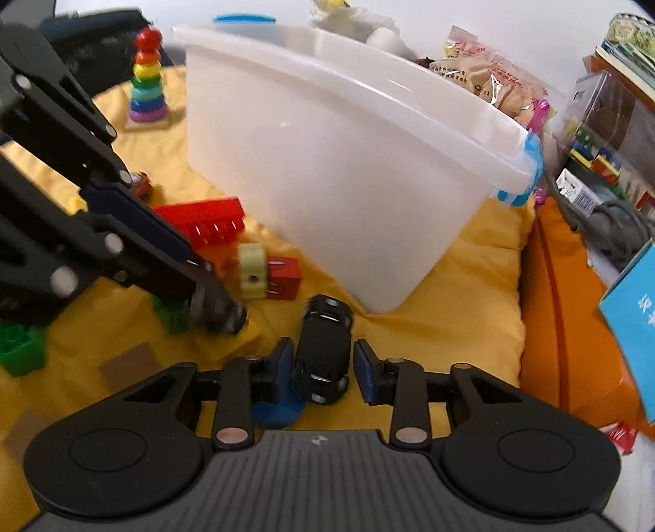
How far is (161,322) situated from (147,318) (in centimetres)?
1.2

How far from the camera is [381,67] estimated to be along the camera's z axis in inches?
9.36

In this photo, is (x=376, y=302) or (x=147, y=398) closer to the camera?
(x=147, y=398)

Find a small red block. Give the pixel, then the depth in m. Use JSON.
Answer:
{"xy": [285, 278], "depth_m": 0.180}

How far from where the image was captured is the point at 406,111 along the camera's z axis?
0.102 meters

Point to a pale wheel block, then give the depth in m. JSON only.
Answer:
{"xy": [252, 276], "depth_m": 0.173}

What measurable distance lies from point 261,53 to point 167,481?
0.555ft

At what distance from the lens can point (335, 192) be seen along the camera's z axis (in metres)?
0.163

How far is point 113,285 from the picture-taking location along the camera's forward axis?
0.158 meters

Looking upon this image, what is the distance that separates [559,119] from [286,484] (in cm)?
72.2

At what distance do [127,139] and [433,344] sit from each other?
0.357 metres

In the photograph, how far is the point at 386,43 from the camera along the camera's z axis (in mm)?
440

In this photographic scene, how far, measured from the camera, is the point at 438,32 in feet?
1.493

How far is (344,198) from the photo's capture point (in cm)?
16.1

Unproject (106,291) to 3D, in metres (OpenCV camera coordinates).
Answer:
(-0.134, 0.010, 0.153)

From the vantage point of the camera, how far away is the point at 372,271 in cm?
17.9

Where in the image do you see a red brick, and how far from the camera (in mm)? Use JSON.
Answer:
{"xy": [205, 221], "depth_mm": 159}

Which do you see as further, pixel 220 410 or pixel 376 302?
pixel 376 302

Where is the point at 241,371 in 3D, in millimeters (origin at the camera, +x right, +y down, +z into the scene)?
(-25, 28, 86)

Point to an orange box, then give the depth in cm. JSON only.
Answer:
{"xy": [573, 311], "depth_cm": 18.1}

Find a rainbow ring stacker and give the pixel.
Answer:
(147, 86)

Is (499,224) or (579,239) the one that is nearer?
(579,239)

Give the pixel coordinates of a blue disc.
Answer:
[276, 409]
